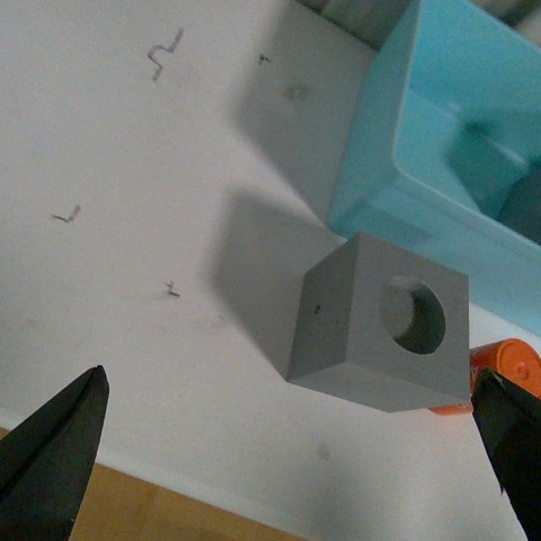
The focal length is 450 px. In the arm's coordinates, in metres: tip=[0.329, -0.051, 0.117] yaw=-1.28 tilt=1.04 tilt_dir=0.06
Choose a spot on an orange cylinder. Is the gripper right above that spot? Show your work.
Orange cylinder: pixel (510, 357)
Spot straight below the gripper: (124, 454)
Error right in the picture ~ 0.227 m
Error up in the picture ~ 0.062 m
Picture right, in the arm's axes = (cos(yaw), sin(yaw)) = (cos(-1.28), sin(-1.28)) = (0.287, -0.958)
Picture up, in the arm's axes = (-sin(yaw), cos(yaw)) = (0.958, 0.287)
Move = error right * picture right + error up * picture up = 0.227 * (0.287, -0.958) + 0.062 * (0.958, 0.287) = (0.125, -0.200) m
Goal = tip + move = (0.329, -0.051) + (0.125, -0.200) = (0.454, -0.251) m
Length of the move = sqrt(0.125**2 + (-0.200)**2) = 0.236 m
Lined up (within 0.02 m)? 0.236 >= 0.02, so no
